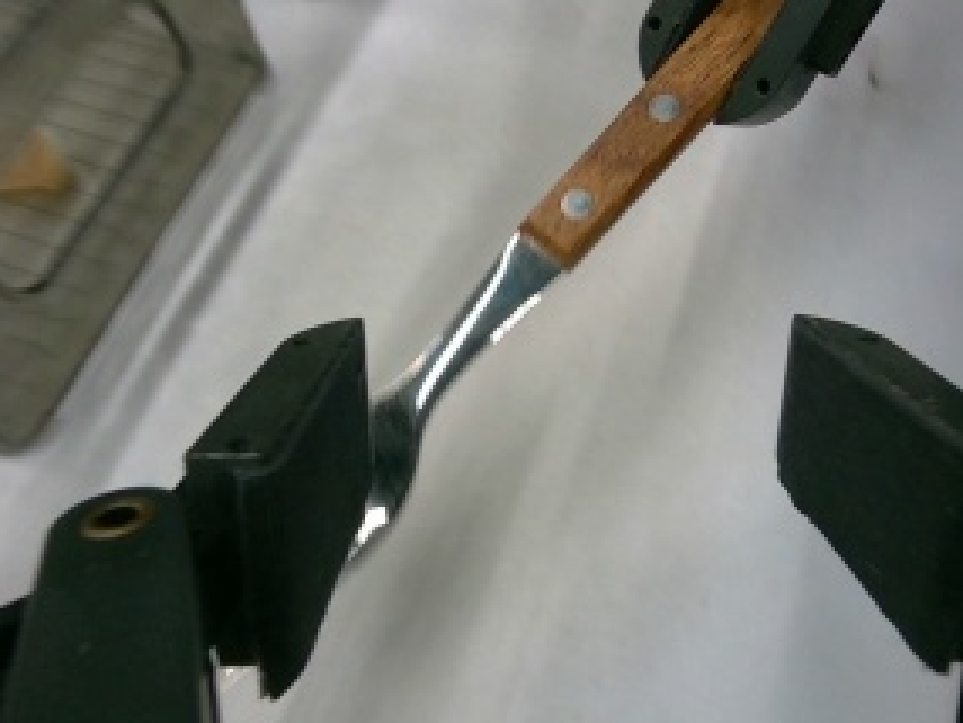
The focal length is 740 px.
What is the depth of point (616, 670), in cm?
17.1
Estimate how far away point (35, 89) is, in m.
0.166
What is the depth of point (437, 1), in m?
0.266
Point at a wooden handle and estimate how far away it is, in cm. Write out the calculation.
Location: (667, 113)
Opposite edges: (671, 61), (721, 106)
Size in pixels = √((721 − 671)² + (106 − 61)²) = 67 px
Physical size ≈ 1.3 cm
Depth = focal length × physical size / size in pixels = 740 × 1.3 / 67 = 14.4 cm
